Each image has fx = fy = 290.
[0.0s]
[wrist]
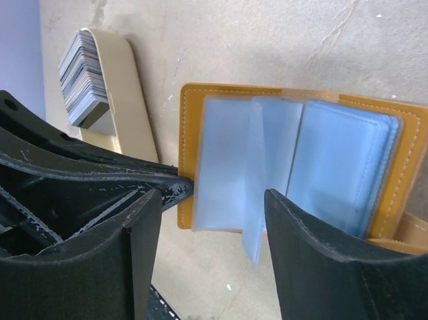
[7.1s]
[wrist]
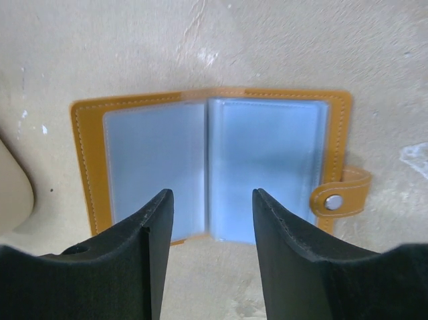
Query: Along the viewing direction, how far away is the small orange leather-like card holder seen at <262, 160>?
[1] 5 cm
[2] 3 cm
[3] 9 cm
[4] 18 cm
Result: 4
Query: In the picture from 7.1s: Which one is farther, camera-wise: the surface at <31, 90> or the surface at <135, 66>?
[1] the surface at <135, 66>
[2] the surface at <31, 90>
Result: 2
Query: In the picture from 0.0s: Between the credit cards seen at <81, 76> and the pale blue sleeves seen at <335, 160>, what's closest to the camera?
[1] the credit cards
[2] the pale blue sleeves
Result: 2
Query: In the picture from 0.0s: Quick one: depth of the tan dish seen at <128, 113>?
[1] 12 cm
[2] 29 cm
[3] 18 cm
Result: 2
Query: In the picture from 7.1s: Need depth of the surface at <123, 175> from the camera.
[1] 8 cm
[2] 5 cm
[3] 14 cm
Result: 3
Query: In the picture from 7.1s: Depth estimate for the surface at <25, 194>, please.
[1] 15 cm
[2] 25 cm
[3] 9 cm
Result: 2
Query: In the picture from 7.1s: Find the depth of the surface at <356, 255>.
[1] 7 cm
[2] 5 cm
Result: 1
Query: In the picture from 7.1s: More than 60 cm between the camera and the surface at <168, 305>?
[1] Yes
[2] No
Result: 2
